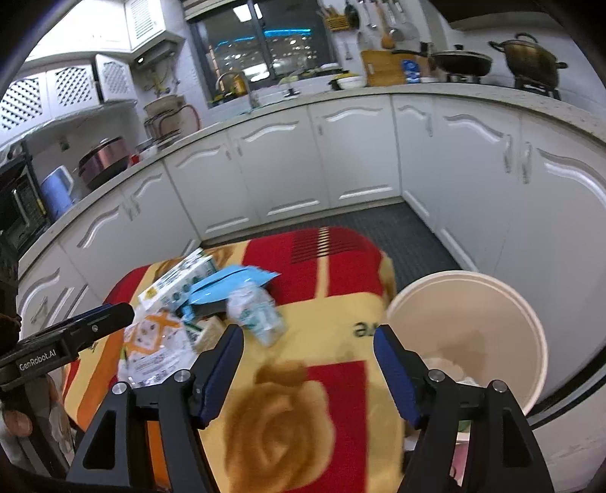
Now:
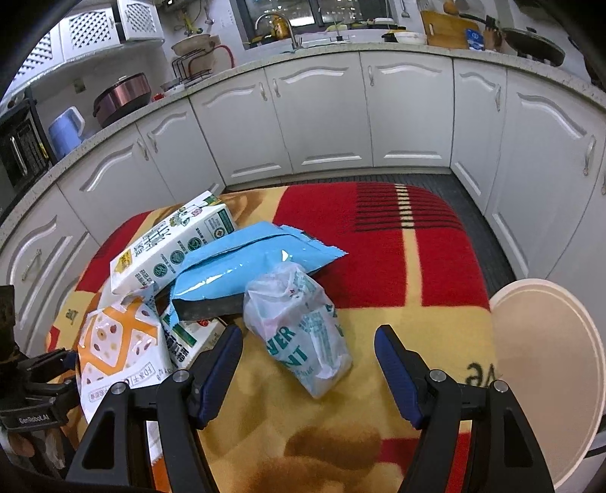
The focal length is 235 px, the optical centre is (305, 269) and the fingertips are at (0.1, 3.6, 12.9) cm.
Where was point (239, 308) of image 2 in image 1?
[224, 308]
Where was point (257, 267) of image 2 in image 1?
[232, 285]
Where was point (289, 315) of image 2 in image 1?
[247, 304]
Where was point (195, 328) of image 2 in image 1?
[202, 322]
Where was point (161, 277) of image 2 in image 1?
[177, 300]
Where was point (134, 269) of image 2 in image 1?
[159, 296]
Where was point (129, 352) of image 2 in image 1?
[162, 340]
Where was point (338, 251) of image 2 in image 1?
[276, 274]
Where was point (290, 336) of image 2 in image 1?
[249, 313]
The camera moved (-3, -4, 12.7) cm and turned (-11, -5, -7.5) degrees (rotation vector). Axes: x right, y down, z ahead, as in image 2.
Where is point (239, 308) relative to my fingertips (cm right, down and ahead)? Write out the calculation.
Match in image 1: (224, 308)
Lens distortion: small
Without the rotation = (224, 308) rotated by (11, 5, 7.5) degrees = (246, 253)
Shift in y = 253 - 308 = -55 px
Pixels from centre = 253 - 269 = -16 px
Depth = (focal length · move down - pixels from centre · move ahead) / shift = (235 · (-4) - (-16) · 12.7) / (-55) = (-940 - (-203.2)) / (-55) = -736.8 / (-55) = 13.4 cm
Right of the camera ≈ -3.9 cm
Down from the camera ≈ 2.3 cm
From the fingertips = (right, down, depth) - fingertips = (-3.9, 2.3, 13.4) - (0.1, 3.6, 12.9) = (-4.0, -1.3, 0.5) cm
Between the fingers? maybe
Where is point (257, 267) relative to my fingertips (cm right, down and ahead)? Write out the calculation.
Match in image 1: (232, 285)
Lens distortion: small
Without the rotation = (232, 285) rotated by (11, 5, 7.5) degrees = (255, 232)
Shift in y = 232 - 267 = -35 px
Pixels from centre = 232 - 269 = -37 px
Depth = (focal length · move down - pixels from centre · move ahead) / shift = (235 · (-4) - (-37) · 12.7) / (-35) = (-940 - (-469.9)) / (-35) = -470.1 / (-35) = 13.4 cm
Right of the camera = (x - centre x) · depth / focal length = (257 - 305) · 13.4 / 235 = -2.7 cm
Down from the camera = (y - centre y) · depth / focal length = (267 - 269) · 13.4 / 235 = -0.1 cm
From the fingertips = (right, down, depth) - fingertips = (-2.7, -0.1, 13.4) - (0.1, 3.6, 12.9) = (-2.8, -3.7, 0.5) cm
Between the fingers? no
